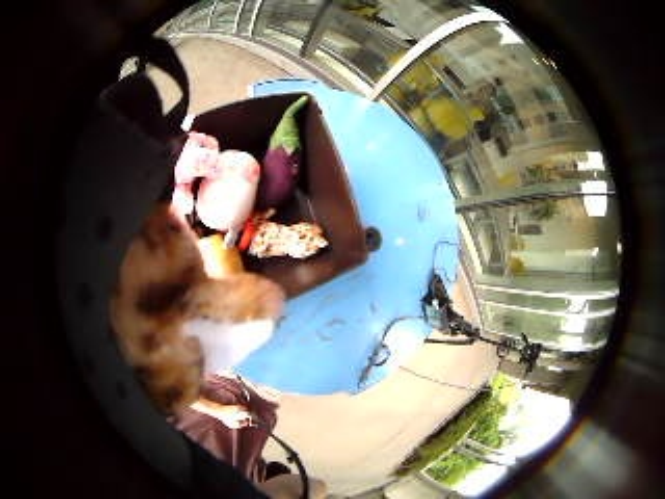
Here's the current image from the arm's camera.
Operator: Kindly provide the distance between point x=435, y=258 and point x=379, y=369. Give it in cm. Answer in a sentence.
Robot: It's about 47.9 centimetres.
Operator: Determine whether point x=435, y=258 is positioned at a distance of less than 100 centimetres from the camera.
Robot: yep
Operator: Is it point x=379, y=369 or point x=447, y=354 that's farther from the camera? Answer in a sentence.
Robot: Point x=447, y=354 is more distant.
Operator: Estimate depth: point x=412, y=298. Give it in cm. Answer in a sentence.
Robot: The depth is 51.4 centimetres.
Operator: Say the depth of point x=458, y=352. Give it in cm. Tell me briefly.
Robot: 148.9 centimetres or so.
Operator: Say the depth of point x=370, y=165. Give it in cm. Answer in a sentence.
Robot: That's 46.1 centimetres.
